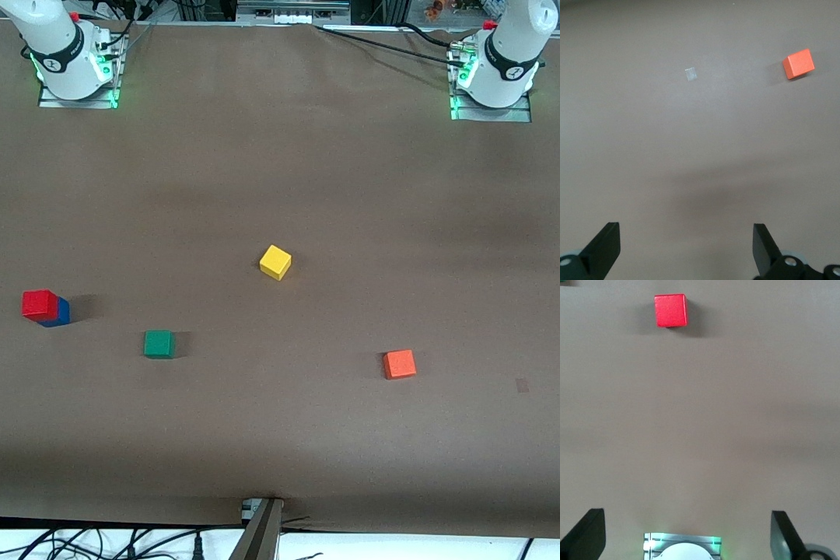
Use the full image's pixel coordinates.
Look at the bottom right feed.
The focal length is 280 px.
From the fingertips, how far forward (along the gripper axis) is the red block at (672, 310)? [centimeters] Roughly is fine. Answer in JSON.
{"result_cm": 35}
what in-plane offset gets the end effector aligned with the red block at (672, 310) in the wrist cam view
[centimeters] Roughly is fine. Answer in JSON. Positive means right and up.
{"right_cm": -5, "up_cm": 20}
